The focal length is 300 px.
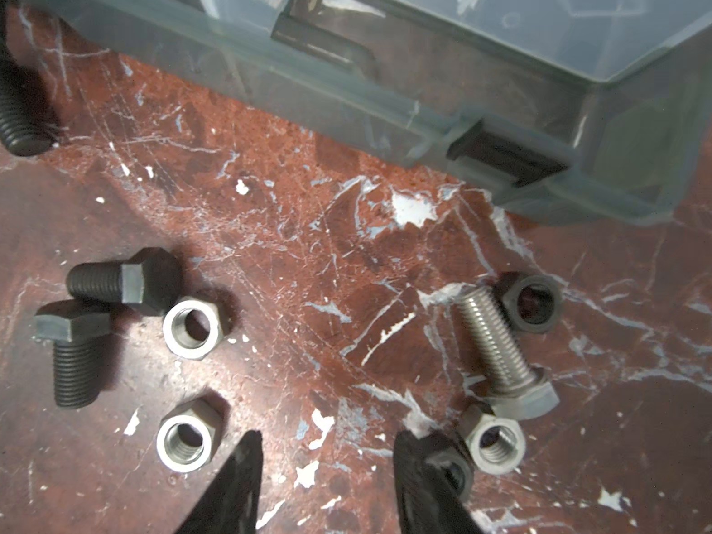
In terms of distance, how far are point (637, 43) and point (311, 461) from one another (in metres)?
0.203

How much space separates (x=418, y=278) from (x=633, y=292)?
0.101 meters

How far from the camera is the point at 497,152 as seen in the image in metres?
0.096

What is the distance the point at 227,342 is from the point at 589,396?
0.170m

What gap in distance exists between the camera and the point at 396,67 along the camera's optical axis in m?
0.143

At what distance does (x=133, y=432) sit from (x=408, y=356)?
0.431ft

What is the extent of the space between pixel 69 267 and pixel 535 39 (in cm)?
22.2

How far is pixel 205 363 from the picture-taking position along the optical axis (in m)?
0.134

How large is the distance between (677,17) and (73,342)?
23.8 cm

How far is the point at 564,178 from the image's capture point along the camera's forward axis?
9.8 centimetres

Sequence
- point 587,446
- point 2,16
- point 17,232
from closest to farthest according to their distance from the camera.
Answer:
point 2,16
point 17,232
point 587,446

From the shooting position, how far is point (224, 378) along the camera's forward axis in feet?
0.443

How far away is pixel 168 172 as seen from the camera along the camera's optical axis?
132mm

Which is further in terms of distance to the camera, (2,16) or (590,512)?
(590,512)

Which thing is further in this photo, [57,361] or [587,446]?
[587,446]

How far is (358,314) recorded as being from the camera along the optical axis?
142 mm

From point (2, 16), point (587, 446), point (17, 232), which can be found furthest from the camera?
point (587, 446)

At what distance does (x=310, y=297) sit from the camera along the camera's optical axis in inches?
5.49

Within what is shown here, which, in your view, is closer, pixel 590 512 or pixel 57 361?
pixel 57 361

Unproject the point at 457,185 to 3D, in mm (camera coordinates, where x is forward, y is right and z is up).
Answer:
(147, 45, 35)

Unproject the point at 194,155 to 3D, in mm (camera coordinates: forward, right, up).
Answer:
(133, -74, 48)

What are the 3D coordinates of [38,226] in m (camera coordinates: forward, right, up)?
(0.125, -0.145, 0.017)

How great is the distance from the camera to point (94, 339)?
118 mm
